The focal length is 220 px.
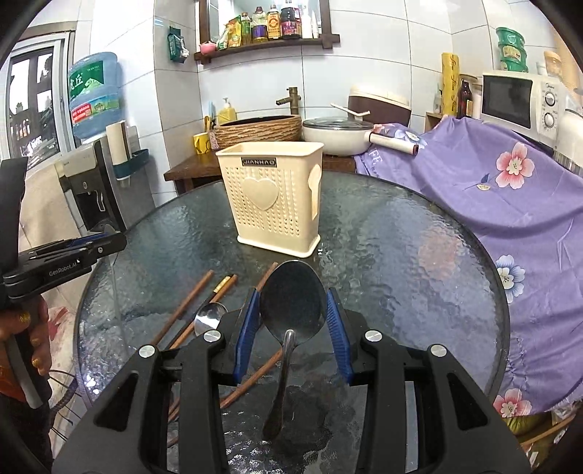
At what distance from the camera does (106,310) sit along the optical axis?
24.8 centimetres

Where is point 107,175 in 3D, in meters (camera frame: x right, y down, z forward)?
(-0.746, -0.243, 0.657)

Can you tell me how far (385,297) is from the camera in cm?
25.9

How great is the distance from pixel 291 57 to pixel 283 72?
3.74 inches

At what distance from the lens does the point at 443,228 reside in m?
0.37

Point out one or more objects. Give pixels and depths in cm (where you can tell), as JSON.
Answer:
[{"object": "steel spoon", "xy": [293, 297], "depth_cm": 11.2}, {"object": "glass table", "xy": [401, 255]}]

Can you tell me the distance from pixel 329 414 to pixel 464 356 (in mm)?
163

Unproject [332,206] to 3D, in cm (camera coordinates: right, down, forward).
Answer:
(8.9, -6.3, 47.4)

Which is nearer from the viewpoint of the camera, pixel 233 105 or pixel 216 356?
pixel 216 356

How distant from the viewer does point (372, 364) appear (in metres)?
0.06

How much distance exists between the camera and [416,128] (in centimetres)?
103.2

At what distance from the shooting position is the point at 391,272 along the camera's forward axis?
0.29 m

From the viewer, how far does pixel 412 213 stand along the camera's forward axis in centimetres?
42.8

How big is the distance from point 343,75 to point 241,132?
2.185ft

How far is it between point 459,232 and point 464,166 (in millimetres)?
444

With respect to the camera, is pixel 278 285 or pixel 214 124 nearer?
pixel 278 285

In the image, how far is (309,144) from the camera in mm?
299

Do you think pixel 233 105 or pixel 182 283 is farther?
pixel 233 105
